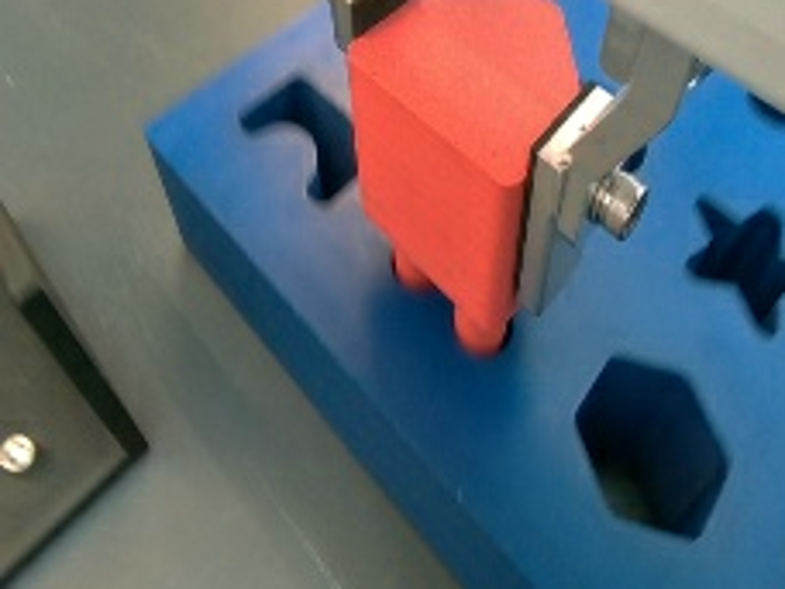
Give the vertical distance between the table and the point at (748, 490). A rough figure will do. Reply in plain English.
The point at (748, 490) is 5 centimetres above the table.
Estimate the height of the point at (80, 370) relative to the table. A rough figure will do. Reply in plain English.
Relative to the table, the height of the point at (80, 370) is 5 centimetres.
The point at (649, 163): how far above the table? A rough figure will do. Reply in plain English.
The point at (649, 163) is 5 centimetres above the table.
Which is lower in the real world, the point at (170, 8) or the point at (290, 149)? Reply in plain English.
The one that's lower is the point at (170, 8).
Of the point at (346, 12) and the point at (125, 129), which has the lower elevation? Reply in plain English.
The one that's lower is the point at (125, 129).
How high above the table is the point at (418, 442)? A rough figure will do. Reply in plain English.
The point at (418, 442) is 5 centimetres above the table.
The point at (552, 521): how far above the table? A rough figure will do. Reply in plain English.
The point at (552, 521) is 5 centimetres above the table.
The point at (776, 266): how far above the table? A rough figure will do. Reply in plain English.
The point at (776, 266) is 4 centimetres above the table.
